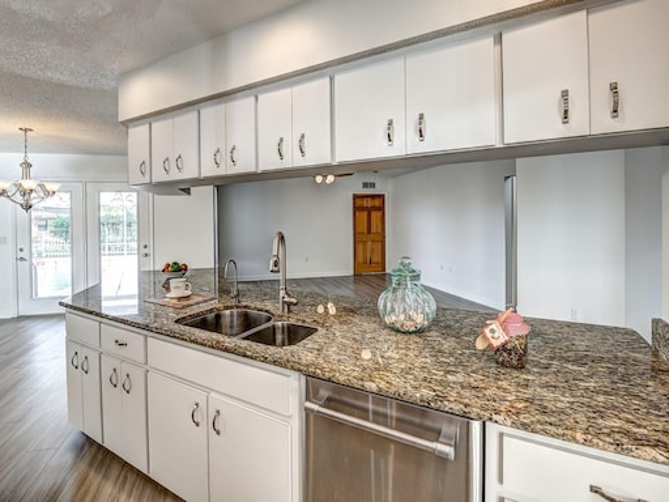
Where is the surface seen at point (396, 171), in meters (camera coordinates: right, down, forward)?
(1.13, -1.48, 6.66)

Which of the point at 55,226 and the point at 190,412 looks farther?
the point at 55,226

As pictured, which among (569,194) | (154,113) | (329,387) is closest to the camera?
(329,387)

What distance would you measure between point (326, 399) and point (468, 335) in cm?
72

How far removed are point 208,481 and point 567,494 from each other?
136 cm

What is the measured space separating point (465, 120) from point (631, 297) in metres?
3.15

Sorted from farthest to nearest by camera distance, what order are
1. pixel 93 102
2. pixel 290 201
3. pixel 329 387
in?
pixel 290 201 → pixel 93 102 → pixel 329 387

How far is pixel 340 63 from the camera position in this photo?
173cm

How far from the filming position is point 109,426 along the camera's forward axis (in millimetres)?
1943

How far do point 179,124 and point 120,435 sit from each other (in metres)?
1.95

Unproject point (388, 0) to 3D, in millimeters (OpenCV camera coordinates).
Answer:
(234, -1108, 1579)

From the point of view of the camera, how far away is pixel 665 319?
4.57 feet

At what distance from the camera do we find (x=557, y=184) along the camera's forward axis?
3936mm

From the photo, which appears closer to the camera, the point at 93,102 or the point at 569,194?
the point at 93,102

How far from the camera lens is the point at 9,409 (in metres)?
2.54

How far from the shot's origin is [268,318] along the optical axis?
1947mm

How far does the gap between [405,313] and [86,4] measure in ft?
7.23

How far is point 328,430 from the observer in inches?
47.3

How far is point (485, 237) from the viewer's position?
495 centimetres

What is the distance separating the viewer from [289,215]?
25.9 feet

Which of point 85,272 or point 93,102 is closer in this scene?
point 93,102

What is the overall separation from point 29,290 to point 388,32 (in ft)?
20.8

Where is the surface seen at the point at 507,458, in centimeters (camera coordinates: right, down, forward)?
(45, 54, 96)
